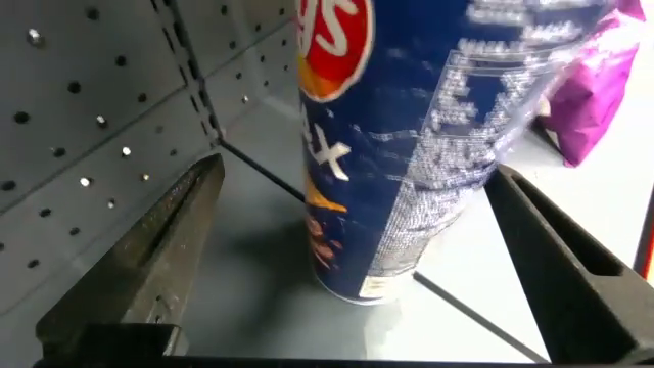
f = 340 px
Report the depth value at the chips can near x=410, y=153. Tell me briefly. Don't guess: give "None" if it isn't shown. The depth is 82 millimetres.
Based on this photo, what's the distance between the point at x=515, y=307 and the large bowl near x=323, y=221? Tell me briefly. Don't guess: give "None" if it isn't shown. None
For the log: distance between the point at x=223, y=73 and the point at x=181, y=200? Tell me briefly. Roughly 152 millimetres.
I need to know which is nearer the camera, the point at x=349, y=236 or the point at x=364, y=180. Tell me briefly. Looks like the point at x=364, y=180.
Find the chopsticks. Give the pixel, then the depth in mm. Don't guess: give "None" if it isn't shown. None
